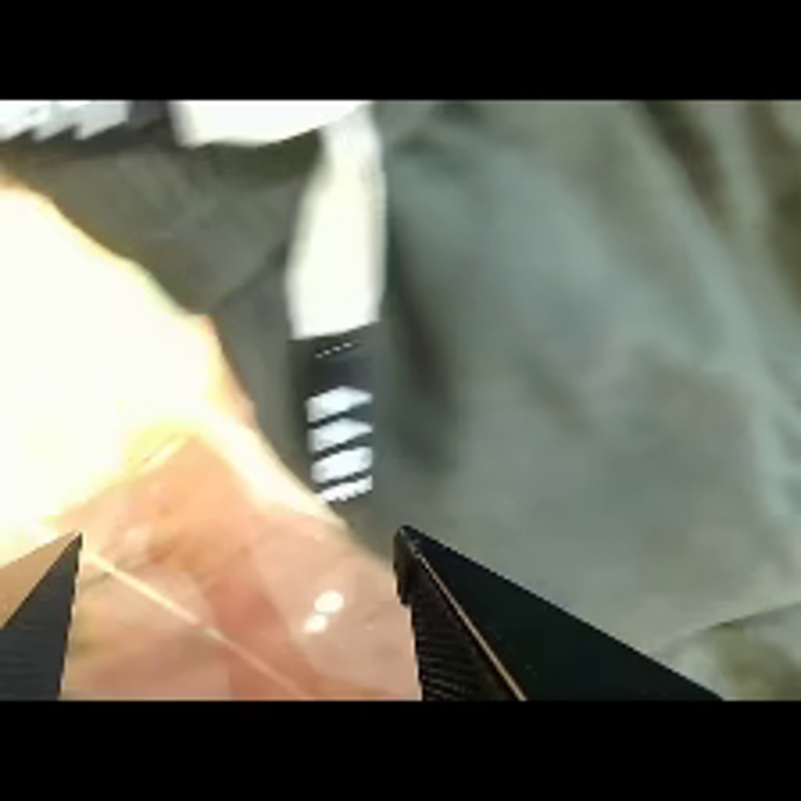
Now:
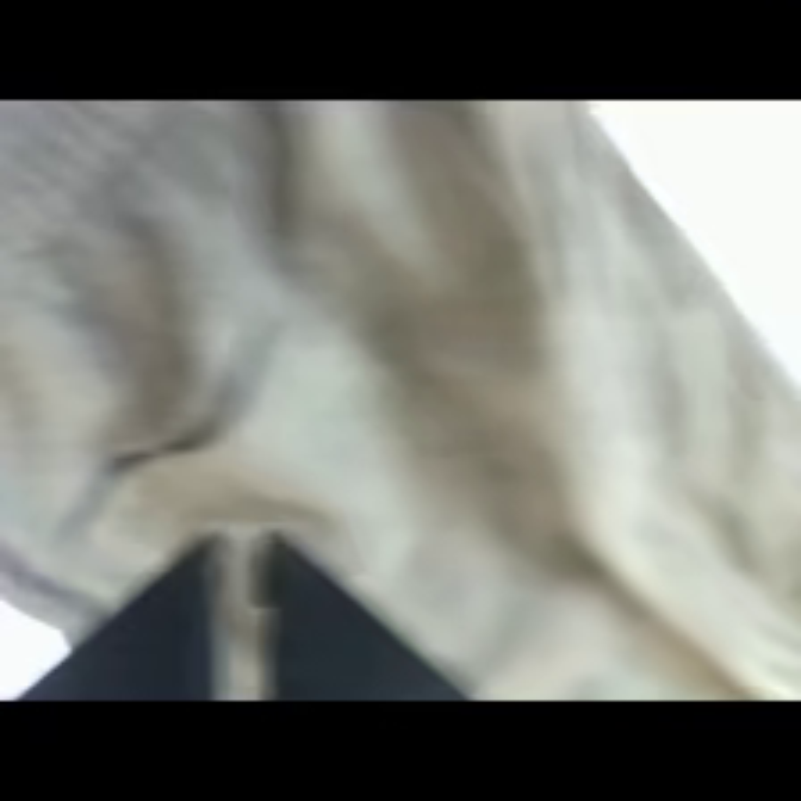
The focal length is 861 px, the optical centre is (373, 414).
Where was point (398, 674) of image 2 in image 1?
on the gripper
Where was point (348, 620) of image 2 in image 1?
on the gripper
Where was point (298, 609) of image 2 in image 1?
on the gripper
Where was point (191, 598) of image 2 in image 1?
on the gripper
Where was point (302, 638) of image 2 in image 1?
on the gripper
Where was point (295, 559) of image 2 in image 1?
on the gripper
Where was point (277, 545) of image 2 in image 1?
on the gripper
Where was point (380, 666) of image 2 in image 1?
on the gripper
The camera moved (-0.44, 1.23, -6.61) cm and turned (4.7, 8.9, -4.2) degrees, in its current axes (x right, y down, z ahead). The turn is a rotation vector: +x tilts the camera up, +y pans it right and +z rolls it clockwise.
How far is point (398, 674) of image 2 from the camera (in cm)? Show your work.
Match in image 1: it moves with the camera, so can't triangulate
Depth ≈ 10.5 cm
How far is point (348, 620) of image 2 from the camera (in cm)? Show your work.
Match in image 1: it moves with the camera, so can't triangulate
Depth ≈ 12.2 cm
